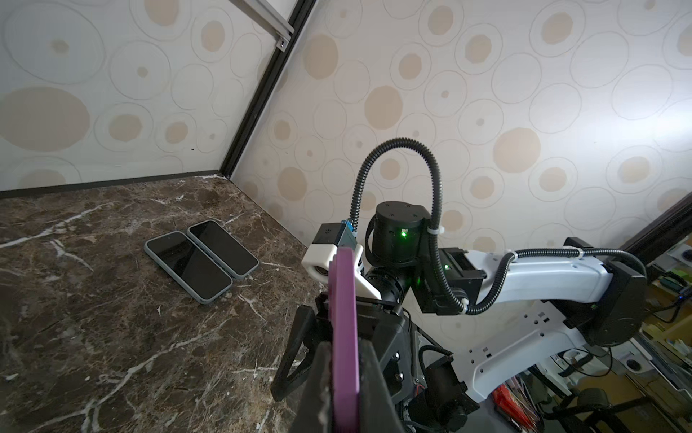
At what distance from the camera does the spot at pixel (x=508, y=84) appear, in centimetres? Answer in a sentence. The z-distance from the camera to the spot at pixel (x=508, y=84) is 58 centimetres.
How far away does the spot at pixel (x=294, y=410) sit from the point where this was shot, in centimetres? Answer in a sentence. The spot at pixel (x=294, y=410) is at a depth of 37 centimetres.
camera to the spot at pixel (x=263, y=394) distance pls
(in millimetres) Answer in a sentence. The distance from the camera to the spot at pixel (x=263, y=394) is 366 millimetres.
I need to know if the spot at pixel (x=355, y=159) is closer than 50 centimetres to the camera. No
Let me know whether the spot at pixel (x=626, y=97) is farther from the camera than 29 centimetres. Yes
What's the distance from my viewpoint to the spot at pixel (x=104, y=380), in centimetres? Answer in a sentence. Measured from the camera, the spot at pixel (x=104, y=380) is 28 centimetres away.
